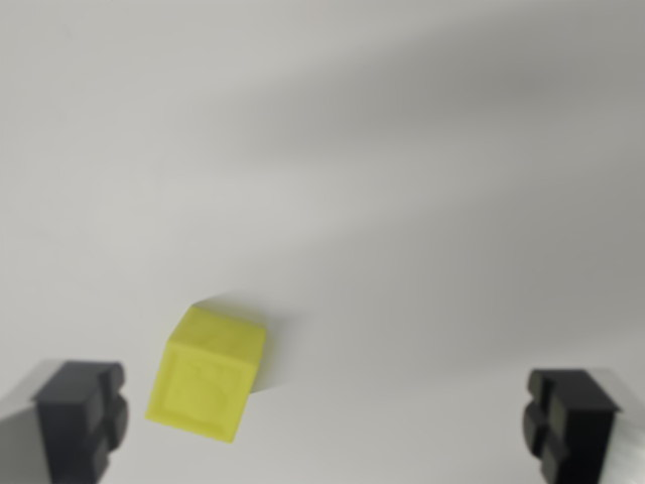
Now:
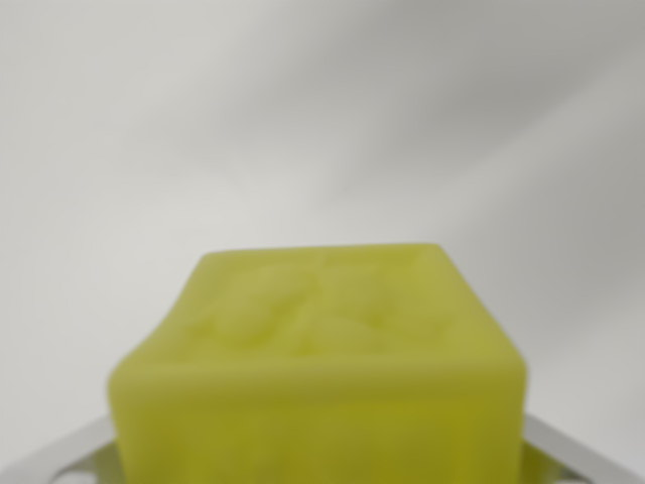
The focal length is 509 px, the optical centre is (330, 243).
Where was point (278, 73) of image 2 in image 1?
[206, 250]
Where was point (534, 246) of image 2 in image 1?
[361, 439]
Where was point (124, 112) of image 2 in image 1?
[69, 234]
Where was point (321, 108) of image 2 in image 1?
[231, 286]
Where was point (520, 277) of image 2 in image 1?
[343, 459]
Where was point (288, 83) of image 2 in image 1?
[211, 259]
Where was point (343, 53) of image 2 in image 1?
[260, 254]
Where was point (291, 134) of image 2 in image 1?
[200, 296]
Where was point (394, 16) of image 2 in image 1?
[307, 244]
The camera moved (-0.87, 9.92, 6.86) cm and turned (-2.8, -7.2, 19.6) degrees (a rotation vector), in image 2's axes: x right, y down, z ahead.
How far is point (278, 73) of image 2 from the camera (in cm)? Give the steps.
Match in image 1: (206, 250)
Lens distortion: small
Without the rotation = (206, 250) rotated by (2.8, 7.2, -19.6) degrees = (276, 255)
Shift in y = 255 - 73 = 182 px
Pixels from centre = 255 - 243 = 12 px
Depth = (focal length * move down - pixels from centre * move ahead) / shift = (509 * 9.92 - 12 * 6.86) / 182 = (5049.28 - 82.32) / 182 = 4966.96 / 182 = 27.3 cm
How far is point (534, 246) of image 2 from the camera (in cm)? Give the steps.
Match in image 1: (361, 439)
Lens distortion: small
Without the rotation = (361, 439) rotated by (2.8, 7.2, -19.6) degrees = (484, 383)
Shift in y = 383 - 246 = 137 px
Pixels from centre = 383 - 243 = 140 px
Depth = (focal length * move down - pixels from centre * move ahead) / shift = (509 * 9.92 - 140 * 6.86) / 137 = (5049.28 - 960.4) / 137 = 4088.88 / 137 = 29.8 cm
